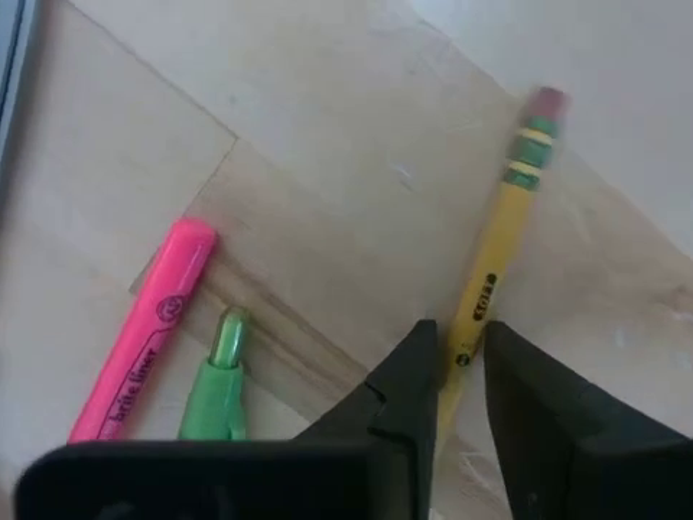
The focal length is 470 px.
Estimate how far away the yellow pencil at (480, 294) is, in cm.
9.9
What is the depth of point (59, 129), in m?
0.088
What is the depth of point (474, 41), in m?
0.089
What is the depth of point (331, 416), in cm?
6.4
